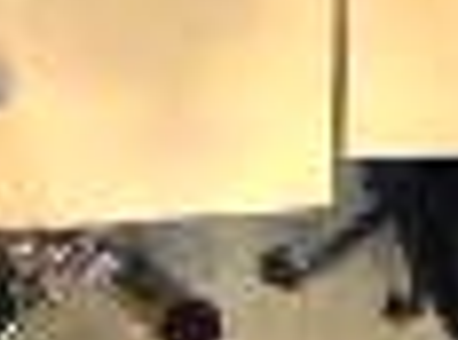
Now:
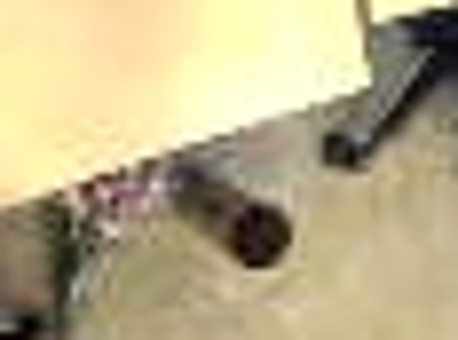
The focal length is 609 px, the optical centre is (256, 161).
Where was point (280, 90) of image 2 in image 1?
[267, 186]
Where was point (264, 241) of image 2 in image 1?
[190, 336]
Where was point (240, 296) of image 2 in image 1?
out of view
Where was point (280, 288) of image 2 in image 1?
out of view
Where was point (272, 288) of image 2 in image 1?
out of view
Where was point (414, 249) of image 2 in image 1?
out of view
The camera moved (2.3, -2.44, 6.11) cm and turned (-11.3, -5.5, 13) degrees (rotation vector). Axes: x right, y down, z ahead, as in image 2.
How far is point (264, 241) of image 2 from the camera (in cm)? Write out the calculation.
Same point in image 1: (190, 336)
Lens distortion: too large to triangulate
Depth by eye ≈ 77.7 cm
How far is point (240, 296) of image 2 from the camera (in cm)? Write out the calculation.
Same point in image 1: out of view, so can't triangulate
Depth by eye ≈ 90.4 cm
